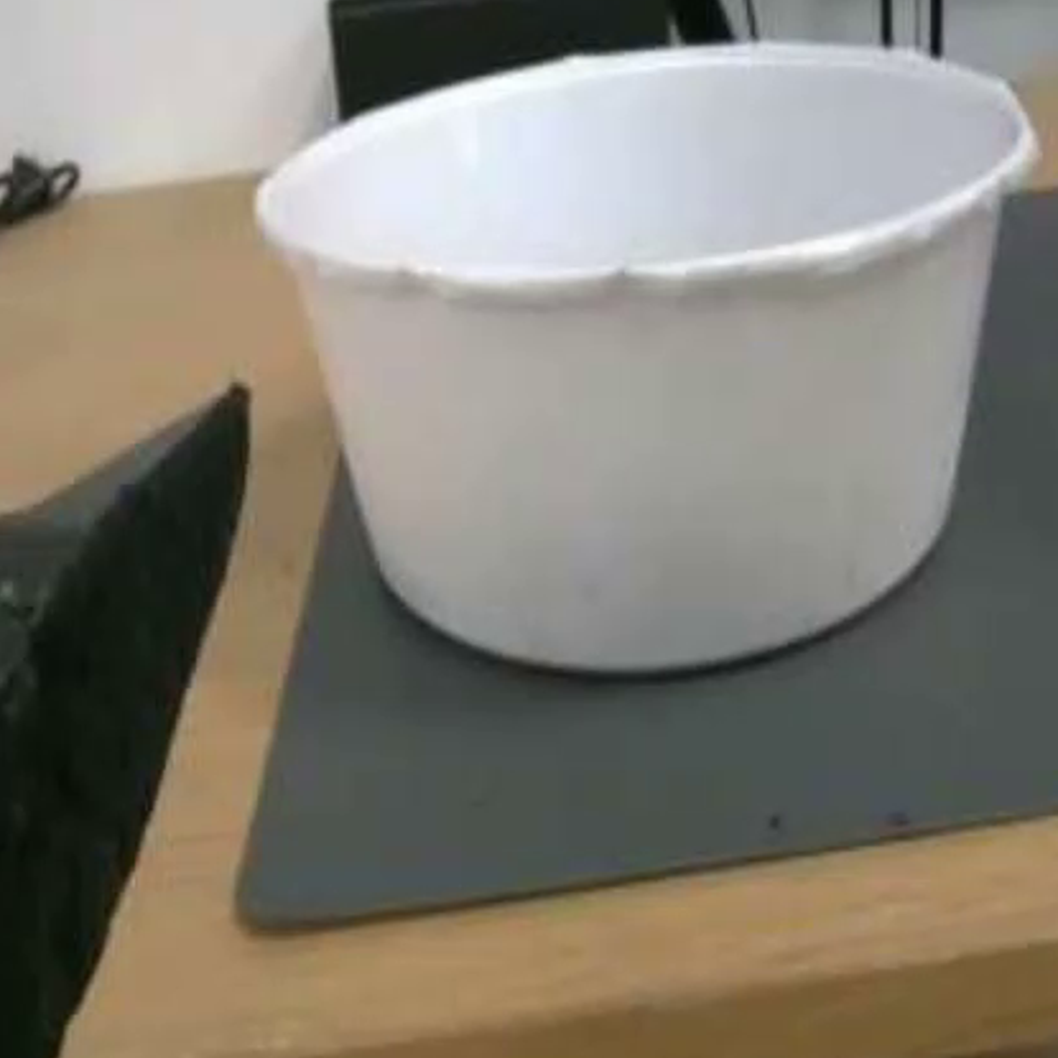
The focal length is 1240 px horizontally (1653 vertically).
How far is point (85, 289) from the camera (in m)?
0.66
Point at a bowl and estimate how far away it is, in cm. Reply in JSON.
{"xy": [651, 340], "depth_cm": 28.1}
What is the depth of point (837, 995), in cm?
25.3
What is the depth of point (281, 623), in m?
0.38
